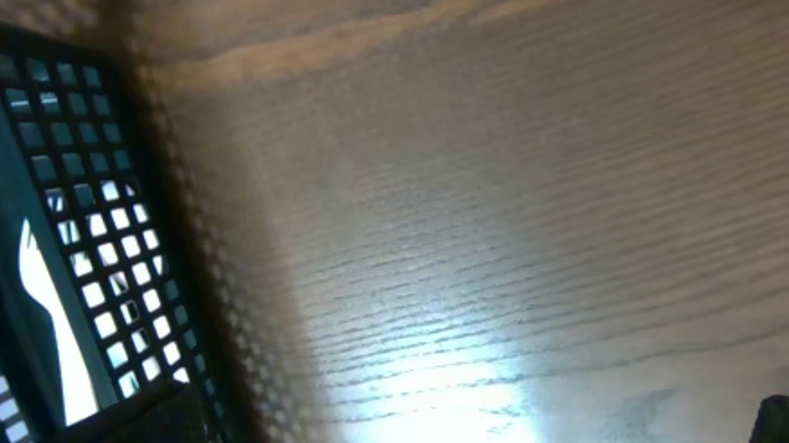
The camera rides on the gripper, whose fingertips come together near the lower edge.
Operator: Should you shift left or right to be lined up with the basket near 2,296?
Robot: left
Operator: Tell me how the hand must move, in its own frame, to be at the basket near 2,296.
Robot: left by 9.3 in, down by 3.3 in and forward by 6.9 in
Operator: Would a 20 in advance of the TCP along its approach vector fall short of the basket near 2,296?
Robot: no
